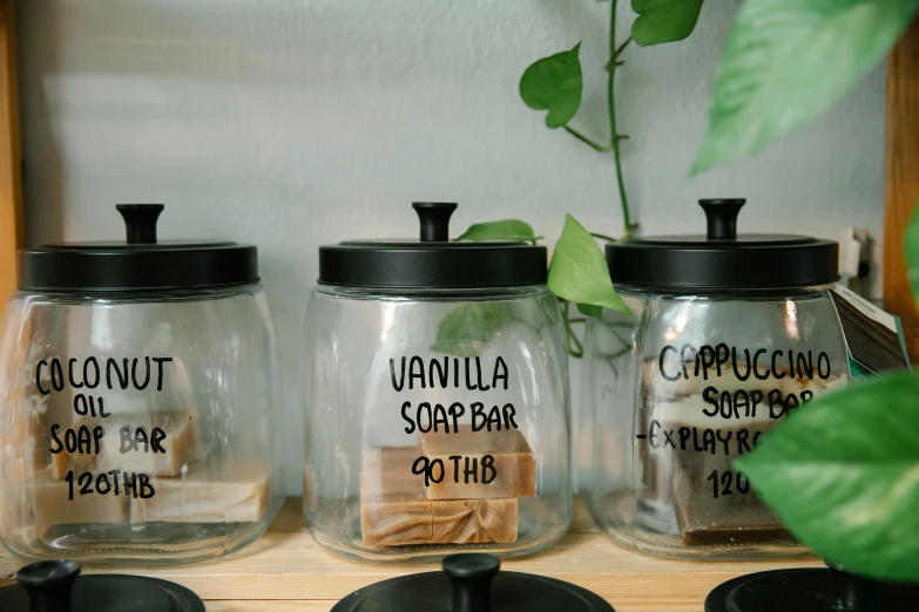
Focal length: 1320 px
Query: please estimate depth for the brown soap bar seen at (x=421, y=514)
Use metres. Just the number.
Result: 0.902
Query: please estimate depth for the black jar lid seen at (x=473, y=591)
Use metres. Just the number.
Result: 0.766
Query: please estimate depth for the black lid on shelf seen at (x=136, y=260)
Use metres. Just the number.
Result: 0.892
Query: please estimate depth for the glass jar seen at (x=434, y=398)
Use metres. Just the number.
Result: 0.960
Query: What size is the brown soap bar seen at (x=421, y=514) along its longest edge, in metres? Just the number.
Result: 0.112
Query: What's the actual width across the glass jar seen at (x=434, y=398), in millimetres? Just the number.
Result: 181
